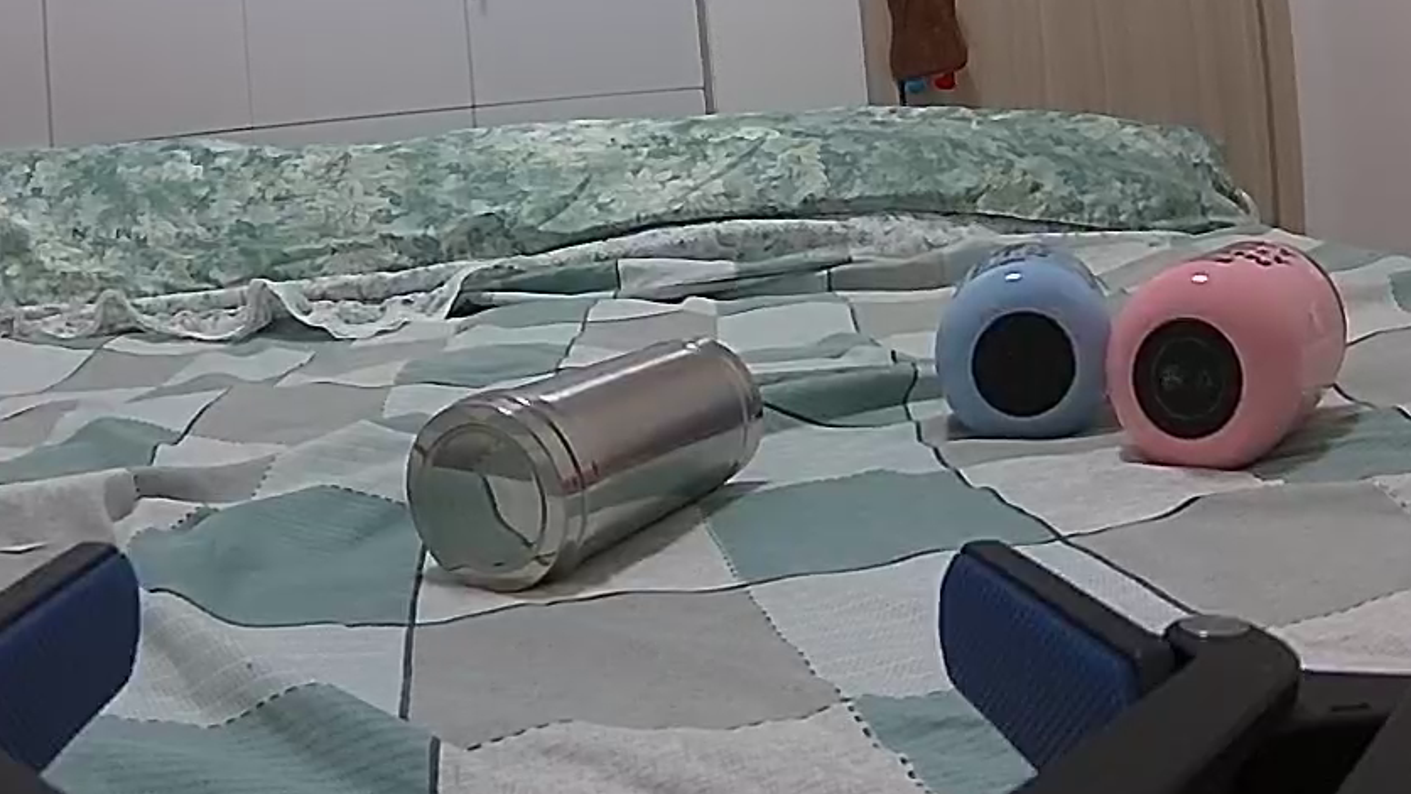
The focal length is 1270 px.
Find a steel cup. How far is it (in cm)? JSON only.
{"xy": [584, 463], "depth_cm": 40.7}
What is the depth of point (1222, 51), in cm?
231.6
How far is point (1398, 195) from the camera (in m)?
2.032
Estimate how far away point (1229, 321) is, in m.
0.422
